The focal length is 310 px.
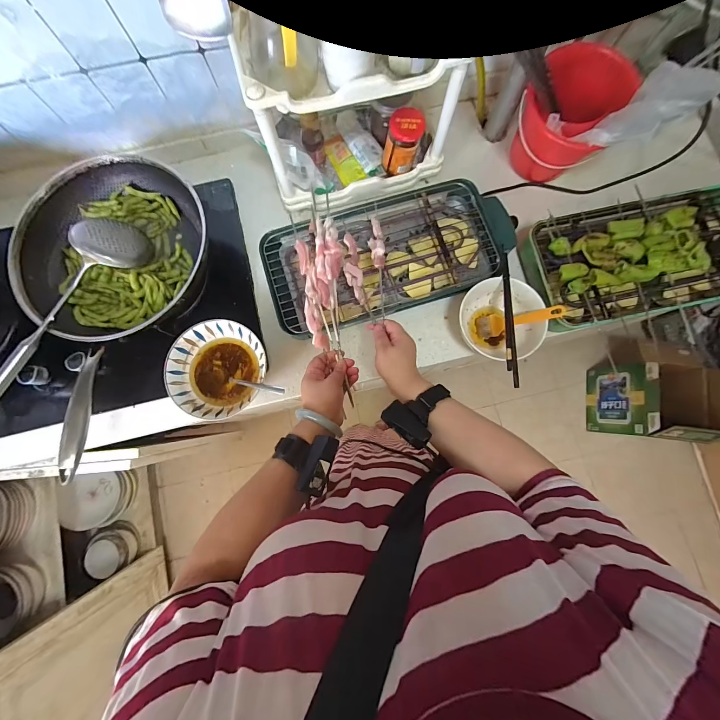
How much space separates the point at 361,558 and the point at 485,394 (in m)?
1.20

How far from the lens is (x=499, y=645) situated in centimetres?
18.1

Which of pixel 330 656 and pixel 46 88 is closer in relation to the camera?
pixel 330 656

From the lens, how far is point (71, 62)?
51.0 cm

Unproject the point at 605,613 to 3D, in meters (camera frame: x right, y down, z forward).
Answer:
(0.153, 0.157, 0.192)

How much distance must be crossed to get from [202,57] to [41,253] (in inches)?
17.70

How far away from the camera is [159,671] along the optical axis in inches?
8.61

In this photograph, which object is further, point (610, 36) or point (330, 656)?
point (610, 36)

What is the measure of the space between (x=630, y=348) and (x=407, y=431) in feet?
4.01

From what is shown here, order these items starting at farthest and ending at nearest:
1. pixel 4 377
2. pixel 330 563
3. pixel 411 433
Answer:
pixel 4 377
pixel 411 433
pixel 330 563

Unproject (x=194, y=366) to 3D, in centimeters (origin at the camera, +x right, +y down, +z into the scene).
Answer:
(-31.8, 1.2, 59.0)

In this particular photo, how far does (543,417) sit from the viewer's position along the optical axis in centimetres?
145.6

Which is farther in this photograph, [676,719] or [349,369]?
[349,369]

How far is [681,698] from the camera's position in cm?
15.0

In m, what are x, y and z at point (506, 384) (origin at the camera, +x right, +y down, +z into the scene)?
(0.714, 0.120, 1.503)

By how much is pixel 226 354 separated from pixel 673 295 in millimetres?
866

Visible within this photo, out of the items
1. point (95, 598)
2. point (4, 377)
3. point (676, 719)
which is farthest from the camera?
point (95, 598)

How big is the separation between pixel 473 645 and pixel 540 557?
9.1cm

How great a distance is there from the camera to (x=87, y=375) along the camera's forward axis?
18.38 inches

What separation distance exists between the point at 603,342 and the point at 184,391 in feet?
5.22

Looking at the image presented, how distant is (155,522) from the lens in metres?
1.26

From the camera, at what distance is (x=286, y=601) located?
23.3 centimetres

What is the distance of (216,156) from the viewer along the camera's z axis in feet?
2.30
